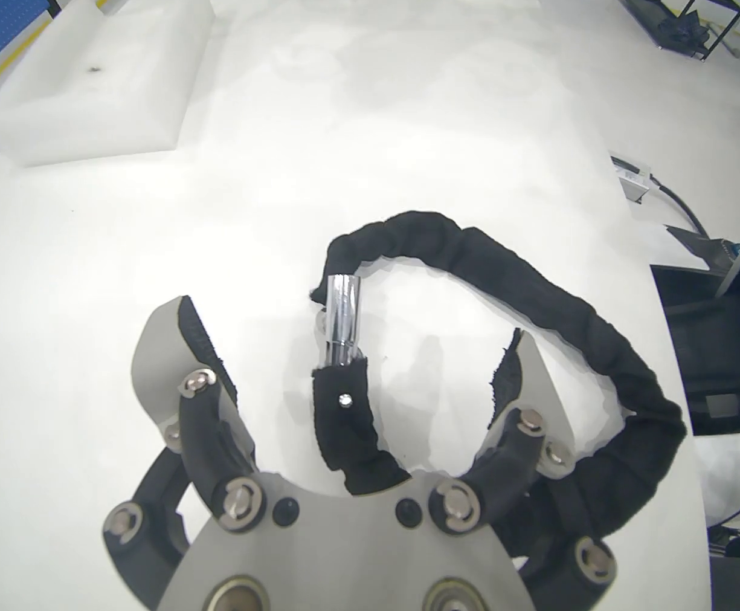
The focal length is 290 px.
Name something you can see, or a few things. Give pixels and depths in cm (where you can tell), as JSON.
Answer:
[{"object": "foam tray", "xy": [101, 88]}, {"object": "black sleeve", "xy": [525, 286], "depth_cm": 18.3}]

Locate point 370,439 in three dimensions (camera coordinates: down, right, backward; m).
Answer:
(0.067, 0.000, -0.144)

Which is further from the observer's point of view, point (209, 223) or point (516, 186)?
point (516, 186)

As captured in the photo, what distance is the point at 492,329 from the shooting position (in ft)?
0.63

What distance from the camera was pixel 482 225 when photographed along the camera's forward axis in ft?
0.74

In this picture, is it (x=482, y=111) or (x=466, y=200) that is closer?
(x=466, y=200)

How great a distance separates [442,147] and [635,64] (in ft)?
7.70

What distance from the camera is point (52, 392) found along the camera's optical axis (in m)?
0.15

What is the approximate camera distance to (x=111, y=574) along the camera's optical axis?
122 mm

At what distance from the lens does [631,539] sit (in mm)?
147

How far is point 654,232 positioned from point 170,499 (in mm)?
878

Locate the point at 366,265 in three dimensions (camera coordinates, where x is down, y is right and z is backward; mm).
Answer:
(-28, -3, -205)

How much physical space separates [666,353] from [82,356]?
0.38 meters

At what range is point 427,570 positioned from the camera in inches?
1.99

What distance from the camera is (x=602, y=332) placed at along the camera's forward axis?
17.1cm

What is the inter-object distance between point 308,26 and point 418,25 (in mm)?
132

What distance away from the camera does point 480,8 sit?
0.36 m

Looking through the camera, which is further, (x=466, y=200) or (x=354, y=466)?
(x=466, y=200)
